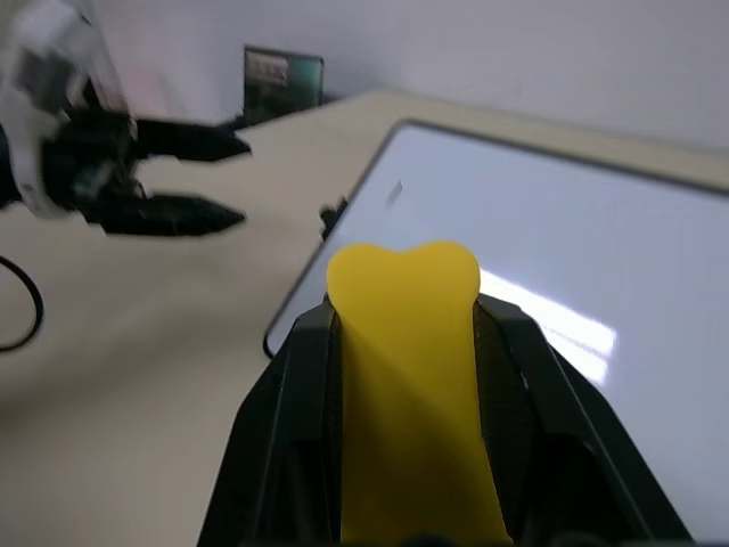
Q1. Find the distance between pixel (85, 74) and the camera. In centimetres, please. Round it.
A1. 22 centimetres.

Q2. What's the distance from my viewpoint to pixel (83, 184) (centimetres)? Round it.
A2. 23 centimetres.

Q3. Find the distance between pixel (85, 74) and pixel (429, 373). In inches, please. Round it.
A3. 9 inches.

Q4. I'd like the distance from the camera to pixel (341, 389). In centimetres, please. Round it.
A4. 8 centimetres.

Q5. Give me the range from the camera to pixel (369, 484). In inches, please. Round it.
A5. 3 inches.

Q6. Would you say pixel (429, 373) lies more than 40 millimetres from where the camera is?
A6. Yes.

